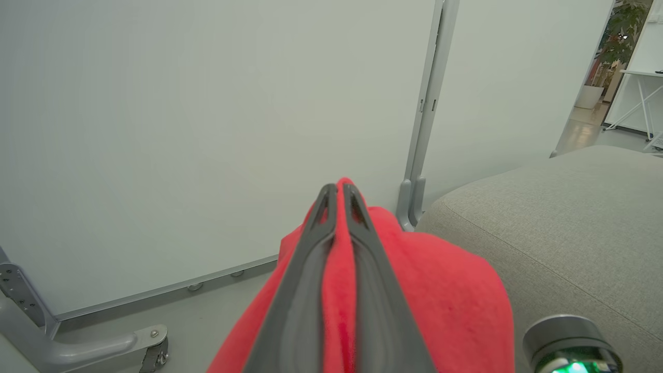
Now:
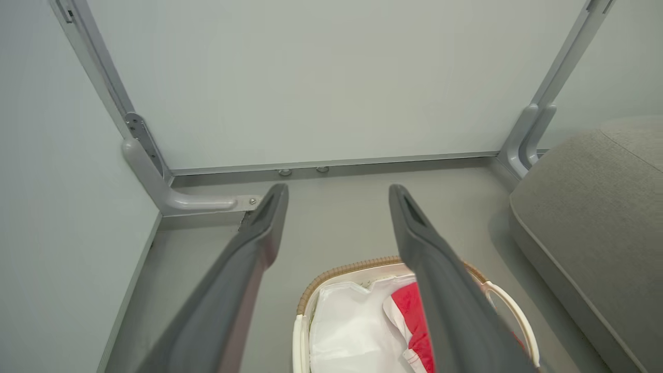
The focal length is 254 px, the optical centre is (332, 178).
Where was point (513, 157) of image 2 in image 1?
[405, 223]
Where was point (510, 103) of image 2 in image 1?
[387, 183]
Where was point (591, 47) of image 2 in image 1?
[432, 133]
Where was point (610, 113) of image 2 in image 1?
[466, 172]
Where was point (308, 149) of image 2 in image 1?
[215, 259]
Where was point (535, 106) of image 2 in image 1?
[408, 181]
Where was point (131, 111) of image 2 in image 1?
[5, 261]
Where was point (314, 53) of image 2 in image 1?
[204, 176]
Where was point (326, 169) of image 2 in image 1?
[241, 272]
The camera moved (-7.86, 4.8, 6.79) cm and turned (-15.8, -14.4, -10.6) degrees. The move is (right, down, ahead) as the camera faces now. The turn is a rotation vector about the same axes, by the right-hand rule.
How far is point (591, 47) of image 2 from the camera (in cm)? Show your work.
Same point in image 1: (432, 133)
Lens distortion: too large to triangulate
Estimated depth ≈ 56.4 cm
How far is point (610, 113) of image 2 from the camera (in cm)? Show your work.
Same point in image 1: (466, 172)
Lens distortion: too large to triangulate
Estimated depth ≈ 71.5 cm
